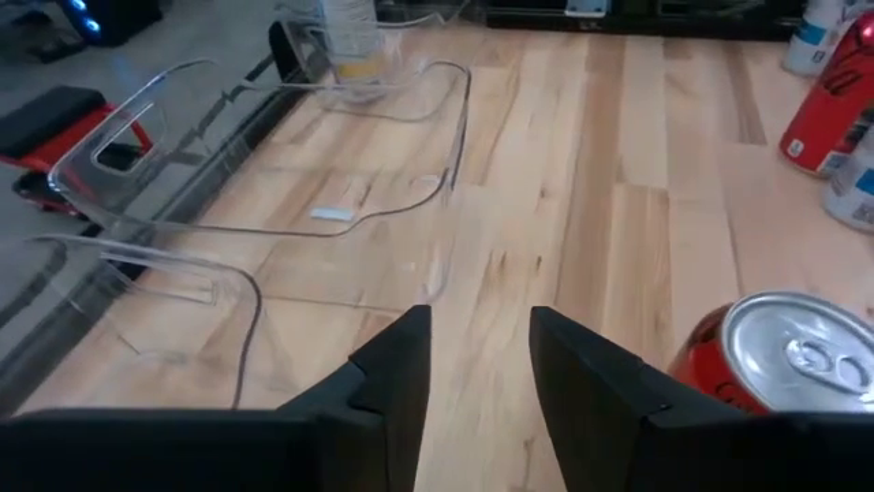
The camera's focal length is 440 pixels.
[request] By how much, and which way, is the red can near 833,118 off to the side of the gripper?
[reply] right 11.4 in
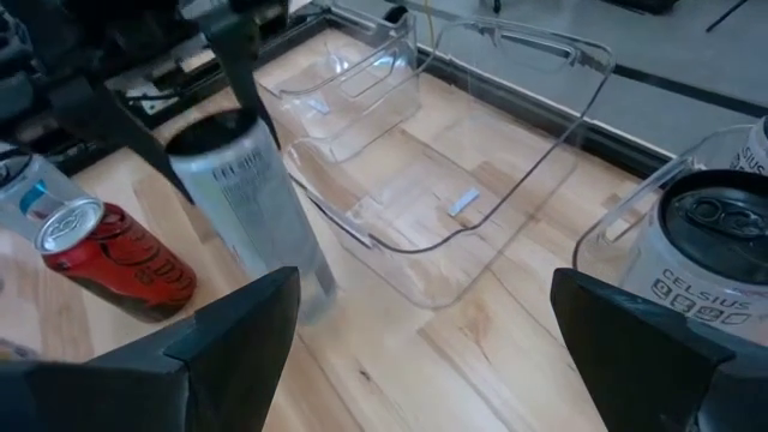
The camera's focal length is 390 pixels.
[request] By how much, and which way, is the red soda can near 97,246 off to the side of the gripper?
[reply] left 9.2 in
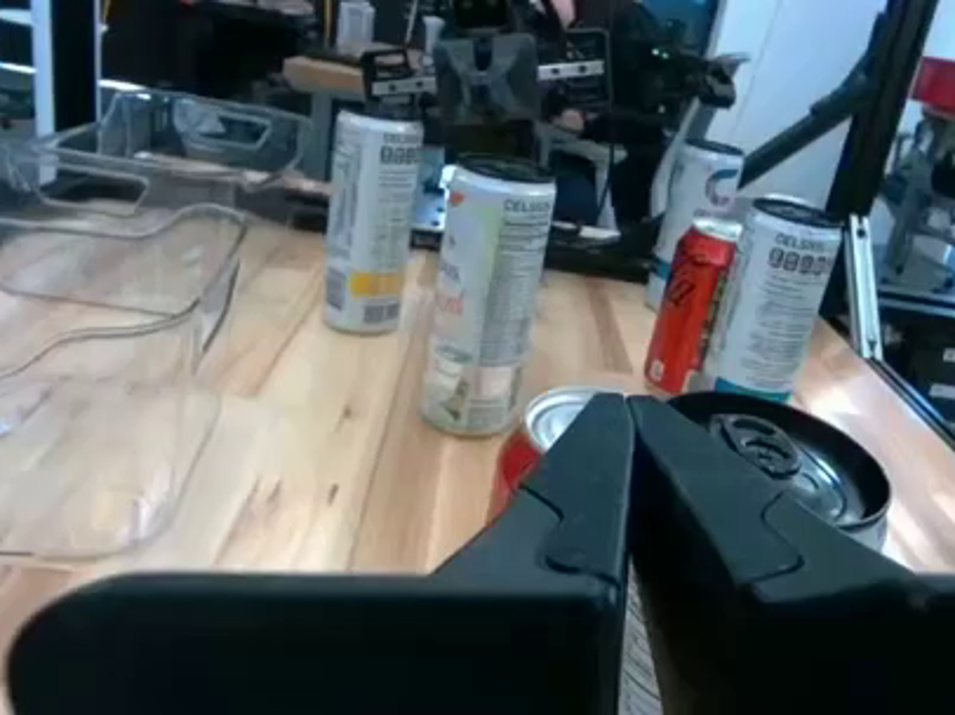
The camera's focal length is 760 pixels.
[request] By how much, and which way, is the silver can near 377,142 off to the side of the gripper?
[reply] left 4.6 in
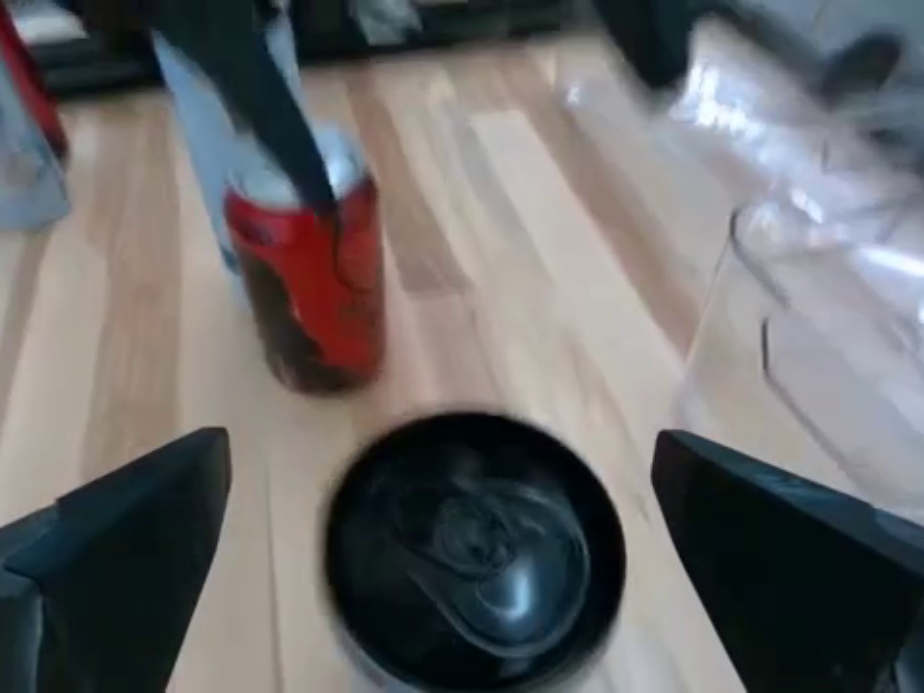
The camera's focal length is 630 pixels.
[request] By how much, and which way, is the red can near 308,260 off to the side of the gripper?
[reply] left 1.7 in
